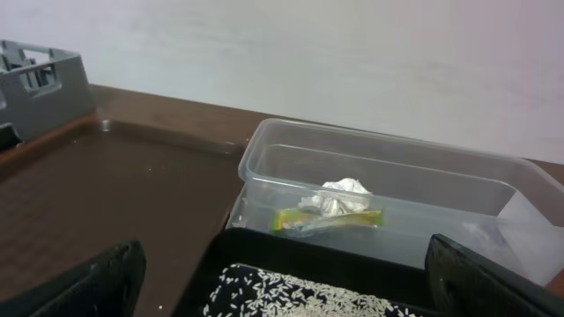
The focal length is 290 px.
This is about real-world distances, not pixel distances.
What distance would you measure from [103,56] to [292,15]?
41.6cm

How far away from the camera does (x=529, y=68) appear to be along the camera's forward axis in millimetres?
475

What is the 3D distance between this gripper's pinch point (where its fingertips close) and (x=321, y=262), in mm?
176

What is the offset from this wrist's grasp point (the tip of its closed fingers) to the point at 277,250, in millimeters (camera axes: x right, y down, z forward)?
(-2, 51, 167)

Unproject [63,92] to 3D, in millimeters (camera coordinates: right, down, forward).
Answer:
(-359, -109, 470)

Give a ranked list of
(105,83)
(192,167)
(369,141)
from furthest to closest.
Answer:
1. (105,83)
2. (192,167)
3. (369,141)

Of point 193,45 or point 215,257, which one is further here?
point 193,45

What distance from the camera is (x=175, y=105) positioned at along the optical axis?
23.42 inches

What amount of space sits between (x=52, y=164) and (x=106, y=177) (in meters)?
0.084

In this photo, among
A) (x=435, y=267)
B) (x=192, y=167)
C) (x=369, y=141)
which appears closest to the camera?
(x=435, y=267)

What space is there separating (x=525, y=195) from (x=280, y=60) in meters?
0.423

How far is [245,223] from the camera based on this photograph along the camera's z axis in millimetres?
316

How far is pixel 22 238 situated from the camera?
284mm

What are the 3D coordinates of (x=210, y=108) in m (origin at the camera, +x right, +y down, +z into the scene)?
(-0.144, -0.101, 0.594)

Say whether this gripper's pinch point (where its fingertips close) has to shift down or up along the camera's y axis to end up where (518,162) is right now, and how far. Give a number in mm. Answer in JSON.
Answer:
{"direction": "up", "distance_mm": 29}

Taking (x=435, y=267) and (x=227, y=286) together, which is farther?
(x=227, y=286)

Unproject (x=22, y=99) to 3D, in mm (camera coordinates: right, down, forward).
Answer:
(-371, -83, 409)

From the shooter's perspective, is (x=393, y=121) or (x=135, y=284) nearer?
(x=135, y=284)

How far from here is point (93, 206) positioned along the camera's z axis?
1.082 ft

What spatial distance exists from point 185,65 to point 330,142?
0.392 metres

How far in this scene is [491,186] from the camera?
0.340 metres

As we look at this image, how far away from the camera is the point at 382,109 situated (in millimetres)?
555

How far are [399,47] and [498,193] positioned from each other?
0.289 metres

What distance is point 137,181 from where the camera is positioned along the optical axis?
14.74 inches

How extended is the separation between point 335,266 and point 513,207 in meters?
0.231

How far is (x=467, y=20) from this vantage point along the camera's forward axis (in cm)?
46.0

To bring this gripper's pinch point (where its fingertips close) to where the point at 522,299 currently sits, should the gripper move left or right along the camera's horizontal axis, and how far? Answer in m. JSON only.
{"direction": "right", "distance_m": 0.050}
